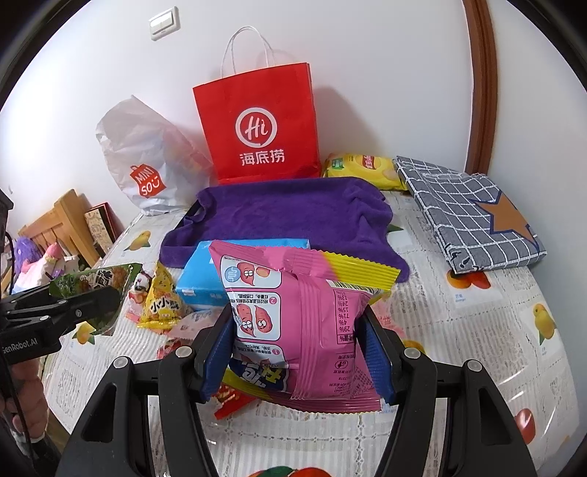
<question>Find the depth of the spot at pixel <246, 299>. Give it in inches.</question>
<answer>Approximately 3.7 inches</answer>
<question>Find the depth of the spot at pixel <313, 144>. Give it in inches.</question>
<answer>Approximately 16.1 inches</answer>
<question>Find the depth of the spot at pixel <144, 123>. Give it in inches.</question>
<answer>Approximately 14.0 inches</answer>
